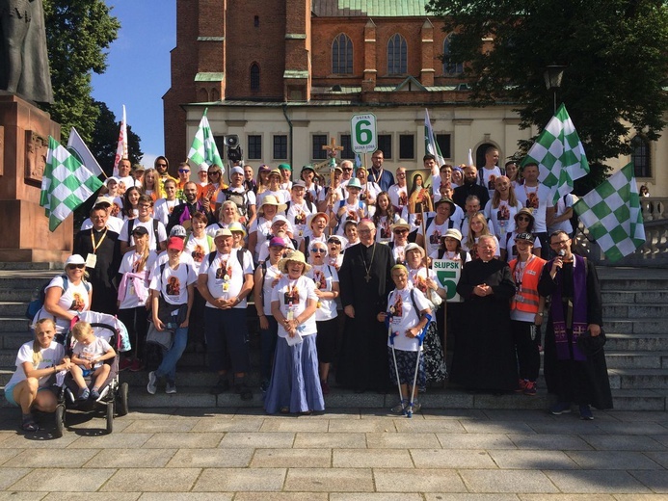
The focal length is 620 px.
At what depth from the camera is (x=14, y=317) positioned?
8977 mm

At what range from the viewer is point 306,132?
48.9 m

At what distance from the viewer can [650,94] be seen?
22.0 meters

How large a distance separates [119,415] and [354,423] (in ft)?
8.35

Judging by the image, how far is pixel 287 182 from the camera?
35.2 ft

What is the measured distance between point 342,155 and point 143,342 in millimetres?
42655

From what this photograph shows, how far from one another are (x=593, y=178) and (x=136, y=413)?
62.2 feet

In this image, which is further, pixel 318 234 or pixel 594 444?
pixel 318 234

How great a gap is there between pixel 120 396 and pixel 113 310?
1.44 meters

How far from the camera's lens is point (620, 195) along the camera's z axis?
8.61 m

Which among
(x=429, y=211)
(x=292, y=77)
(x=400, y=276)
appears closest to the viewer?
(x=400, y=276)

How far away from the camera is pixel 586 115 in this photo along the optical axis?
21.7 metres

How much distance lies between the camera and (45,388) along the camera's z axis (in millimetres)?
6316

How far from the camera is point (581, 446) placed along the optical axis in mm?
5770

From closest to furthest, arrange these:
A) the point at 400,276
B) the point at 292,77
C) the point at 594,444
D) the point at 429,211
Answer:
the point at 594,444 < the point at 400,276 < the point at 429,211 < the point at 292,77

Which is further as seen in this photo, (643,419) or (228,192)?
(228,192)

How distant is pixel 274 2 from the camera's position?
50.0 meters

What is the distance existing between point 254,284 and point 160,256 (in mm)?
1172

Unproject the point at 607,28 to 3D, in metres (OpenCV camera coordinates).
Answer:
(9.27, -7.52, 21.14)

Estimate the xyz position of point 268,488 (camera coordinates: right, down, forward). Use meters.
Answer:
(-0.49, 1.79, 4.69)

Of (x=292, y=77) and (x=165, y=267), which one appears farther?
(x=292, y=77)

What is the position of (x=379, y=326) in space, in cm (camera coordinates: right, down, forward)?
(54, 90, 744)

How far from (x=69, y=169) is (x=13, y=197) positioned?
3180 millimetres
